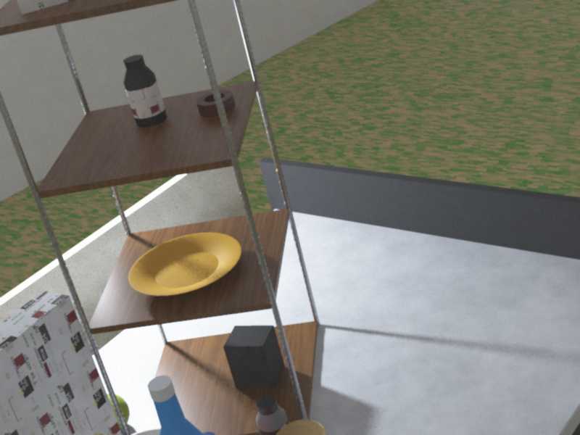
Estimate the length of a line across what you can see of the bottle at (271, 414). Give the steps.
Real span ≈ 4.4 cm
Edges: (256, 419), (284, 411)
Span in pixels = √((284 - 256)² + (419 - 411)²) = 29 px
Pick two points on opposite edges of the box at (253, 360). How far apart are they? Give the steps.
Real span ≈ 10.2 cm
Edges: (253, 326), (254, 388)
Span in pixels = √((254 - 253)² + (388 - 326)²) = 62 px
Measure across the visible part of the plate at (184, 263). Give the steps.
Real span ≈ 17.9 cm
Edges: (129, 282), (239, 245)
Span in pixels = √((239 - 129)² + (282 - 245)²) = 116 px
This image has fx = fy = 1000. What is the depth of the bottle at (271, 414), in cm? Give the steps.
Distance = focal length × real span / span in pixels = 1000 × 4.4 / 29 = 151.7 cm
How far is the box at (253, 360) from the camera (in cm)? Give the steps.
Distance = focal length × real span / span in pixels = 1000 × 10.2 / 62 = 164.5 cm
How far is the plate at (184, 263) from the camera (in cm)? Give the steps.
Distance = focal length × real span / span in pixels = 1000 × 17.9 / 116 = 154.3 cm
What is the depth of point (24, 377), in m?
1.389
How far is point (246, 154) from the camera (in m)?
4.537
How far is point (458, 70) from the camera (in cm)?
486.6
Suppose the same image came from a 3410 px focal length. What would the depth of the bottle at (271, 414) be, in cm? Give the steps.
Distance = focal length × real span / span in pixels = 3410 × 4.4 / 29 = 517.4 cm
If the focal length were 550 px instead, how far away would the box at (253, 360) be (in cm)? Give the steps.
Distance = focal length × real span / span in pixels = 550 × 10.2 / 62 = 90.5 cm
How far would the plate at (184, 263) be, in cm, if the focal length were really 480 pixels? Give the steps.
Distance = focal length × real span / span in pixels = 480 × 17.9 / 116 = 74.1 cm
